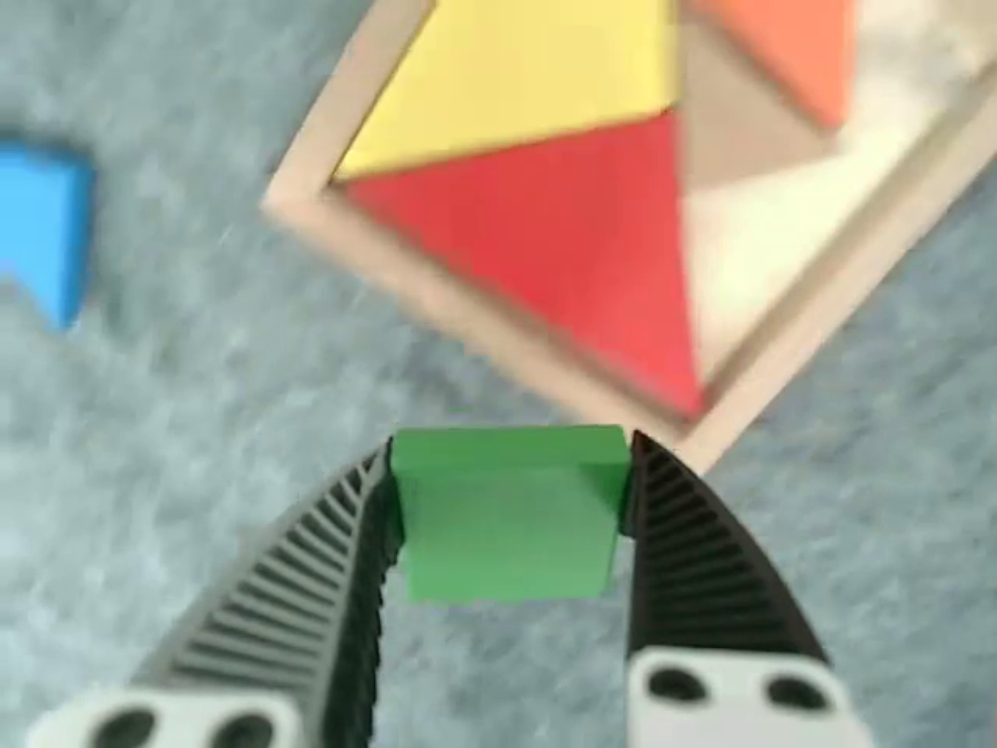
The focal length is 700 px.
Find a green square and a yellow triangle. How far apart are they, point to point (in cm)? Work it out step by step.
Green square: pixel (507, 522), depth ≈ 12.3 cm
Yellow triangle: pixel (514, 80), depth ≈ 14.1 cm
Offset across the image ≈ 8.5 cm
Depth offset = 14.1 − 12.3 = 1.8 cm
Straight-line distance = √(offset across the image² + depth offset²) = √(8.5² + 1.8²) = 8.7 cm
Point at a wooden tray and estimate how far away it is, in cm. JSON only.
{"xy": [454, 312], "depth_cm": 15.9}
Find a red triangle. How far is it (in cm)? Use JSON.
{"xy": [577, 234], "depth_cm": 15.3}
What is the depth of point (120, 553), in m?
0.19
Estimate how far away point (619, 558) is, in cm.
19.4
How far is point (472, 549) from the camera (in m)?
0.13
